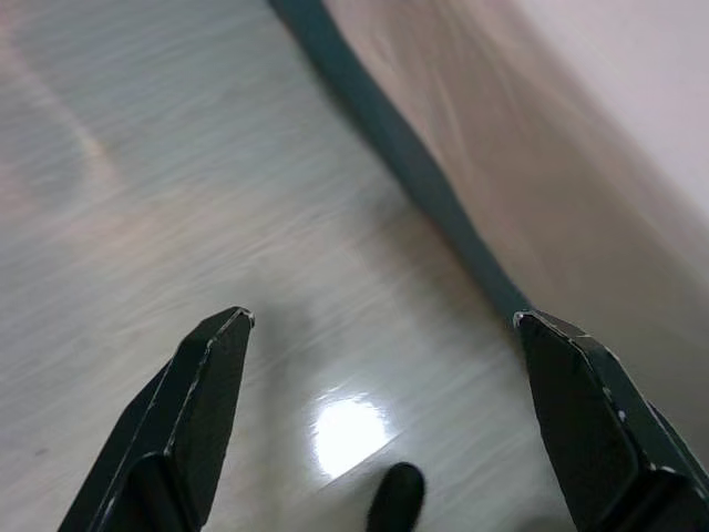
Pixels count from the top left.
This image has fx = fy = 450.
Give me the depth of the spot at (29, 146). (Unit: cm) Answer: 81.1 cm
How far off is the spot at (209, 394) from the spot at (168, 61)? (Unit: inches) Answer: 37.1 in
